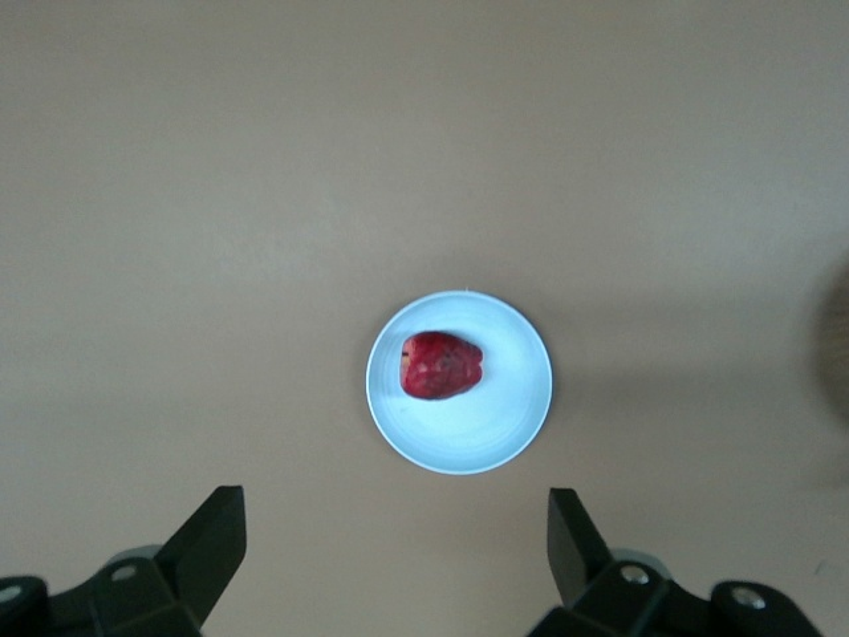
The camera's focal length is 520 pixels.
Prompt: Tell me the coordinates of the apple in the camera's frame of reference, where the axes are x right, y forward, z up, in cm.
Response: (1.1, 50.9, -4.1)

